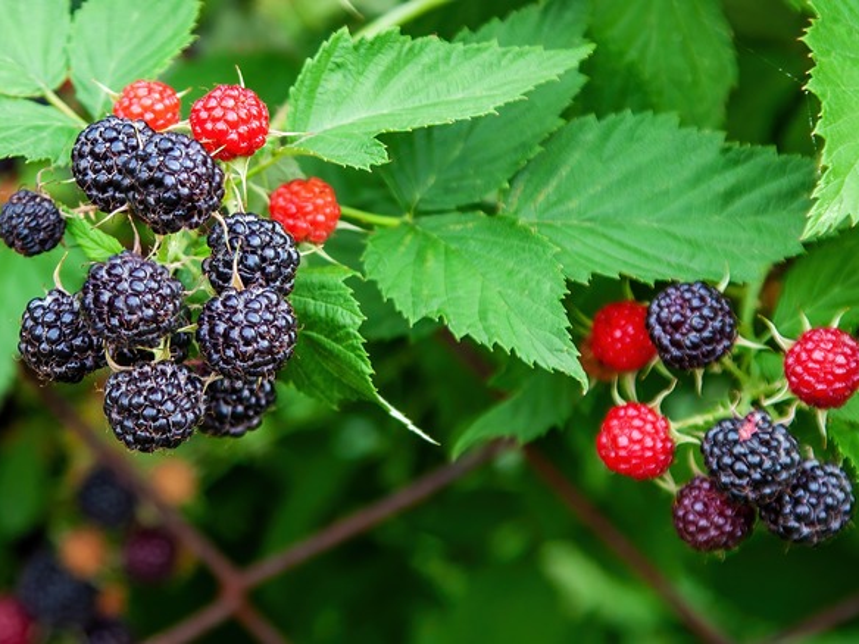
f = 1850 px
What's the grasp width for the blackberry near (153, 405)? 1.4 centimeters
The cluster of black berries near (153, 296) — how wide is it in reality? 4.1 centimeters
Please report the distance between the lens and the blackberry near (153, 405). 25.6 centimeters
